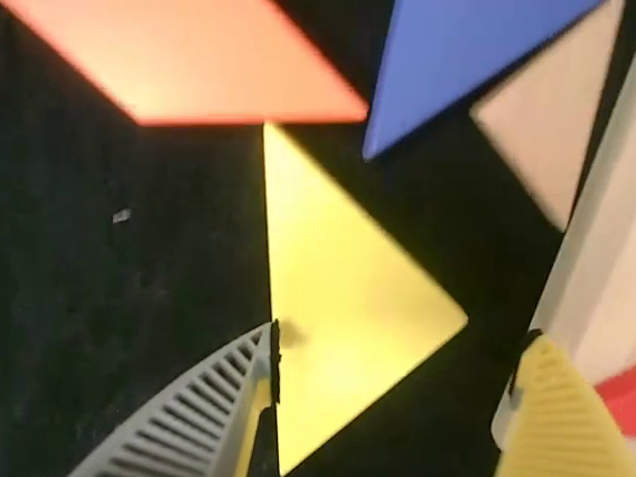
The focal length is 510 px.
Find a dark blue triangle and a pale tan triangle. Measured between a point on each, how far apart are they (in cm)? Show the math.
Dark blue triangle: at (473, 46), depth ≈ 10.0 cm
Pale tan triangle: at (550, 123), depth ≈ 10.7 cm
Gap across the image ≈ 2.3 cm
Depth gap = 10.7 - 10.0 = 0.7 cm
Distance = √(gap across the image² + depth gap²) = √(2.3² + 0.7²) = 2.4 cm
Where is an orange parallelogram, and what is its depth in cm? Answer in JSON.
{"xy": [183, 55], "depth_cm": 10.4}
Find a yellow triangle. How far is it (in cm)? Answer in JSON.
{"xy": [338, 324], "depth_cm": 12.4}
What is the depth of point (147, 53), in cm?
10.4
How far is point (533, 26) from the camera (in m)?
0.099
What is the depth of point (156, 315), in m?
0.131
